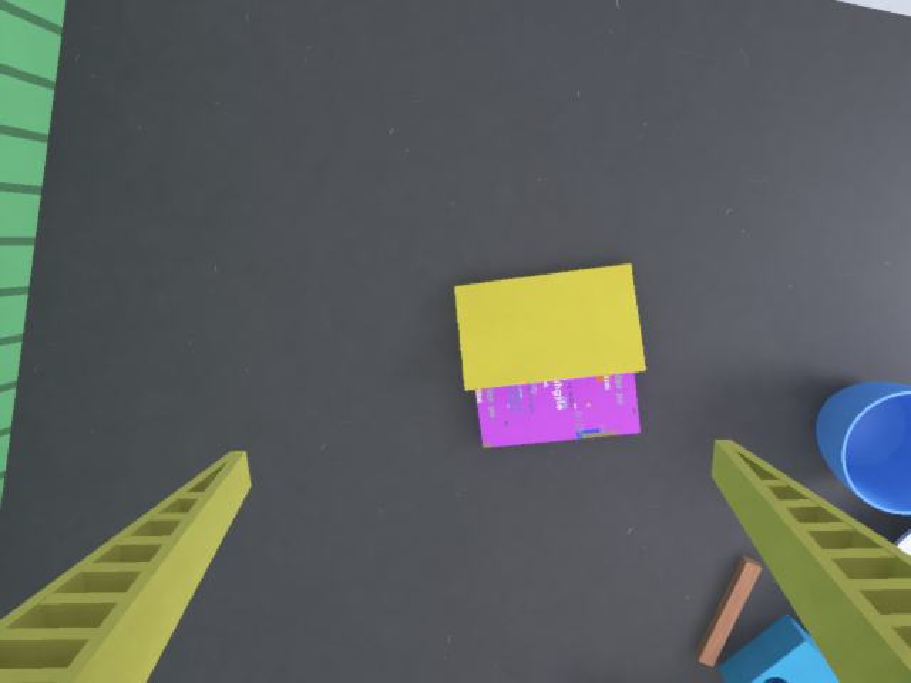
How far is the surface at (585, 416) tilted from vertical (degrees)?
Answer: 90
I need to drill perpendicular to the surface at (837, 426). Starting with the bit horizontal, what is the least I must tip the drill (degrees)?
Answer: 2
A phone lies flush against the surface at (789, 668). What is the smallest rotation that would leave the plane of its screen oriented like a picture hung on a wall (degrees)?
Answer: 90
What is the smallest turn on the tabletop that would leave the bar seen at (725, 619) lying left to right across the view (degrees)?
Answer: 70
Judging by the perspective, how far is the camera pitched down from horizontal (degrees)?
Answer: 79
